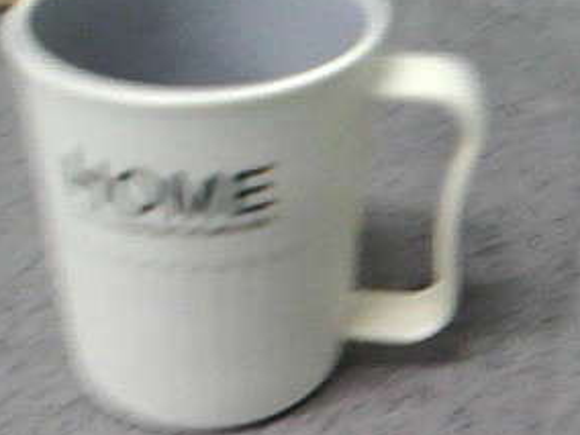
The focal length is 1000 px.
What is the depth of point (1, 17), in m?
0.45
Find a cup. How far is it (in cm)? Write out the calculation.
Location: (239, 291)
Opposite edges: (41, 218), (483, 124)
Apparent size = sqrt((483 - 41)^2 + (218 - 124)^2) = 452 px
Physical size ≈ 10.6 cm
Distance from the camera = focal length * physical size / apparent size = 1000 * 10.6 / 452 = 23.5 cm
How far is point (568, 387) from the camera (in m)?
0.28
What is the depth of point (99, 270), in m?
0.23
